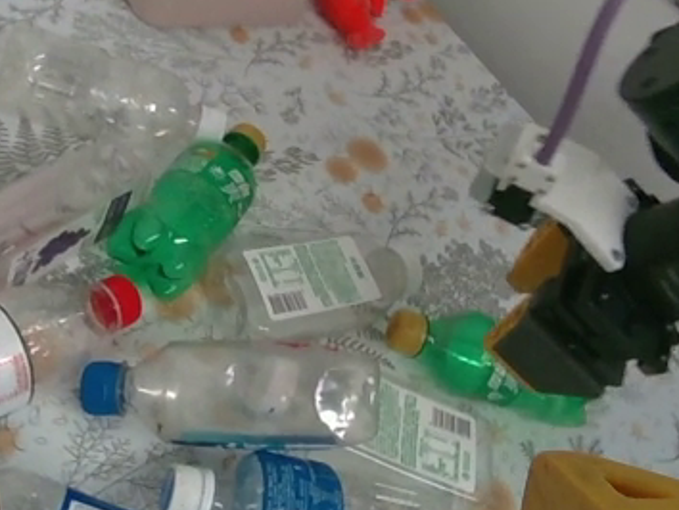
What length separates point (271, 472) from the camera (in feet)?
1.31

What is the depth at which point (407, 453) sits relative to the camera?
472 mm

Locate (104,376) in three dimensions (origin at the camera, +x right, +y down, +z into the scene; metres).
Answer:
(-0.131, 0.068, 0.411)

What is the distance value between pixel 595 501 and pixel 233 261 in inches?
16.52

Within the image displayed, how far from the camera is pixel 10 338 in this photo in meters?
0.36

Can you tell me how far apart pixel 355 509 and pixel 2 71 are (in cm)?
38.4

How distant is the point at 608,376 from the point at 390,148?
347mm

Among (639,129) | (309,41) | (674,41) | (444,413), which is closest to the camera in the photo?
(674,41)

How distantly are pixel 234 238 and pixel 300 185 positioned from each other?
0.301ft

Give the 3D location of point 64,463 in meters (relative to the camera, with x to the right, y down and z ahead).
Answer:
(-0.151, 0.115, 0.405)

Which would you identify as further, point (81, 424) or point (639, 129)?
point (639, 129)

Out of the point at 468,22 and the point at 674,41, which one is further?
the point at 468,22

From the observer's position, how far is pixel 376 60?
2.521 ft

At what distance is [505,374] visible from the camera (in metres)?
0.53

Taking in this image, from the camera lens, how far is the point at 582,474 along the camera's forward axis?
8.7cm

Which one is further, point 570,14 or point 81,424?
point 570,14

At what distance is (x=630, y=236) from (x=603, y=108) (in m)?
0.59

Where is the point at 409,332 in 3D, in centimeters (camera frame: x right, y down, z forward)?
(4.6, 5.2, 52.9)

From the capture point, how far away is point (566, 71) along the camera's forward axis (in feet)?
3.07

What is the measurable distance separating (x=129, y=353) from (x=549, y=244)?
26.0 cm

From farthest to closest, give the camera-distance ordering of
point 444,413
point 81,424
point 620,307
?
point 444,413 → point 81,424 → point 620,307

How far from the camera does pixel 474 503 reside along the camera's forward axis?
0.53 metres

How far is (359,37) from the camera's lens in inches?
29.39
